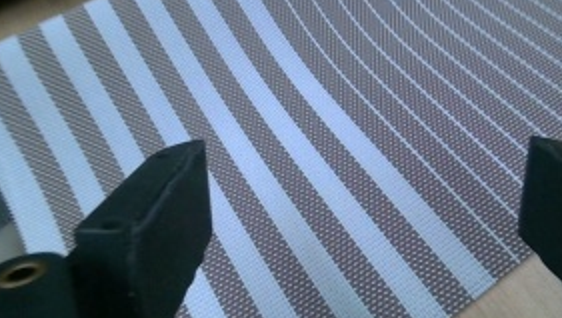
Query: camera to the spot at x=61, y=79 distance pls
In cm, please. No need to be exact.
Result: 22 cm
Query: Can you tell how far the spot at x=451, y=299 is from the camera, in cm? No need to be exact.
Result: 16 cm
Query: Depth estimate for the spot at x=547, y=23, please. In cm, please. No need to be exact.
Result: 22 cm
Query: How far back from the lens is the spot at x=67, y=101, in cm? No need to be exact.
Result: 22 cm
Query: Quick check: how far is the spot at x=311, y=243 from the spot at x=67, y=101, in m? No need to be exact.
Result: 0.13 m
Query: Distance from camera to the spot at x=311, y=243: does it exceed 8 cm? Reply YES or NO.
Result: YES
